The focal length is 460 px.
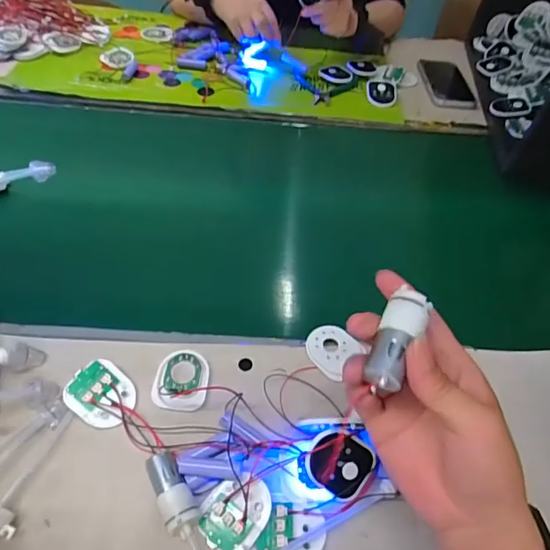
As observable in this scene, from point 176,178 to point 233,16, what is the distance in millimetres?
308

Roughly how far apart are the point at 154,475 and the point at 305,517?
0.408 feet

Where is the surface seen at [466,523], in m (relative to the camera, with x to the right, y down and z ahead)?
(0.111, 0.144, 0.266)

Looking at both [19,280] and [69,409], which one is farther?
[19,280]

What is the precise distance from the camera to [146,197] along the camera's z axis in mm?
717

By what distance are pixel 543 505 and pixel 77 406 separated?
15.94 inches

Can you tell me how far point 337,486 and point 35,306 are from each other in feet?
1.579

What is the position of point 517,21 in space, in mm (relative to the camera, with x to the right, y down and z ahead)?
(489, -511, 925)

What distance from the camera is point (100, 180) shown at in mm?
707

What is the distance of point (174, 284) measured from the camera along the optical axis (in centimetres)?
72.3

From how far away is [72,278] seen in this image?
667mm

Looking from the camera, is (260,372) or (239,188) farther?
(239,188)

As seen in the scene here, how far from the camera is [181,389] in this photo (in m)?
0.422

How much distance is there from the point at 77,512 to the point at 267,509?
0.150m

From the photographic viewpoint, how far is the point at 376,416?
31.0 cm

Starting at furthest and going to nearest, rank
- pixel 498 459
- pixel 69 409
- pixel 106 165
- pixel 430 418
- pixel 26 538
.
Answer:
pixel 106 165 > pixel 69 409 > pixel 26 538 > pixel 430 418 > pixel 498 459

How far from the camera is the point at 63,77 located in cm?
75.7

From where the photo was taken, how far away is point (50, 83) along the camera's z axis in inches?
29.26

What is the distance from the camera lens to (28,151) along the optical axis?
28.84 inches

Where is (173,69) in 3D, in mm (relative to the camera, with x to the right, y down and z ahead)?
(-177, -359, 800)

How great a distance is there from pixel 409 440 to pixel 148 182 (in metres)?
0.573

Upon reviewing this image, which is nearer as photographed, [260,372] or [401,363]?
[401,363]

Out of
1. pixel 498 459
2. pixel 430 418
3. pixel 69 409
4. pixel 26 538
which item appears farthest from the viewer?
pixel 69 409
